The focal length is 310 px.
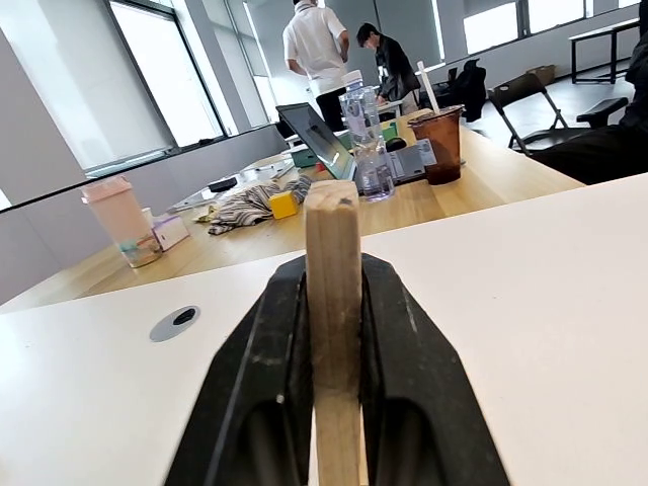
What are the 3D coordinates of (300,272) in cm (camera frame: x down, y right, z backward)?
(0.5, -0.8, -8.1)

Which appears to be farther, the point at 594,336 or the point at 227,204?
the point at 227,204

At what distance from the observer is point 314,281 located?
73 millimetres

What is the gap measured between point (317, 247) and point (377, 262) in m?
0.021

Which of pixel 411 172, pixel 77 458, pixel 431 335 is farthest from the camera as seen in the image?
pixel 411 172

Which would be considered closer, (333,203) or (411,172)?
(333,203)

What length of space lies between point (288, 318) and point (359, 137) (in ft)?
1.769

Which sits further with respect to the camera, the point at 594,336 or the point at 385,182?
the point at 385,182

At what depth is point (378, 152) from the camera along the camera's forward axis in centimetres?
56.6

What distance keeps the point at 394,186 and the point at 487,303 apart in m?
0.446

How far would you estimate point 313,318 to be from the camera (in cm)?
7.5

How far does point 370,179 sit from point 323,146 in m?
0.254

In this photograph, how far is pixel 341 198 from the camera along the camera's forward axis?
72 millimetres

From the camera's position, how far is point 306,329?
0.072 m

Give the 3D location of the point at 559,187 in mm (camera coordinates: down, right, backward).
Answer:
(-89, 314, -421)

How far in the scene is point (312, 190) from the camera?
0.258 ft

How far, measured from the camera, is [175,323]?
37.3cm

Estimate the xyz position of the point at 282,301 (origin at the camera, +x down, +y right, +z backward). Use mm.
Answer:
(11, -11, -72)

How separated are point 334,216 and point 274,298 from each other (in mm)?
24

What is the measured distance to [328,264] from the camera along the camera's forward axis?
7.2 cm

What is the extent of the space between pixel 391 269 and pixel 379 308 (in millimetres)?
16

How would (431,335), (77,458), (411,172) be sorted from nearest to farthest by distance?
(431,335) < (77,458) < (411,172)

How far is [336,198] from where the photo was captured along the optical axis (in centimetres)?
7.2
